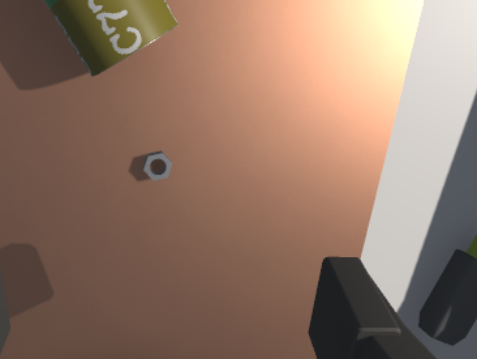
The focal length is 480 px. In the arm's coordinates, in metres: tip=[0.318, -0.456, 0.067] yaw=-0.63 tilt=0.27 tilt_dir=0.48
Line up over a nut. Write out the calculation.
Nut: at (163, 171)
Going straight down, the gripper lands at: (141, 207)
Error right in the image ~ 0.009 m
Error up in the image ~ 0.015 m
Image right, in the arm's axes = (cos(yaw), sin(yaw)) = (cos(-0.63), sin(-0.63)) = (0.808, -0.589)
Image up, in the arm's axes = (-sin(yaw), cos(yaw)) = (0.589, 0.808)
Move = error right * image right + error up * image up = 0.009 * (0.808, -0.589) + 0.015 * (0.589, 0.808) = (0.016, 0.007) m
New position = tip + move = (0.318, -0.456) + (0.016, 0.007) = (0.334, -0.449) m
Distance to move = sqrt(0.016**2 + 0.007**2) = 0.017 m
Lined up before the move (within 0.02 m)? 0.017 < 0.02, so yes
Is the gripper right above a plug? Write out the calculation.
Plug: at (462, 291)
Going straight down, the gripper lands at: (141, 207)
Error right in the image ~ 0.134 m
Error up in the image ~ -0.035 m
Image right, in the arm's axes = (cos(yaw), sin(yaw)) = (cos(-0.63), sin(-0.63)) = (0.808, -0.589)
Image up, in the arm's axes = (-sin(yaw), cos(yaw)) = (0.589, 0.808)
Move = error right * image right + error up * image up = 0.134 * (0.808, -0.589) + (-0.035) * (0.589, 0.808) = (0.088, -0.107) m
New position = tip + move = (0.318, -0.456) + (0.088, -0.107) = (0.406, -0.563) m
Distance to move = sqrt(0.088**2 + (-0.107)**2) = 0.139 m
Lined up (within 0.02 m)? 0.139 >= 0.02, so no
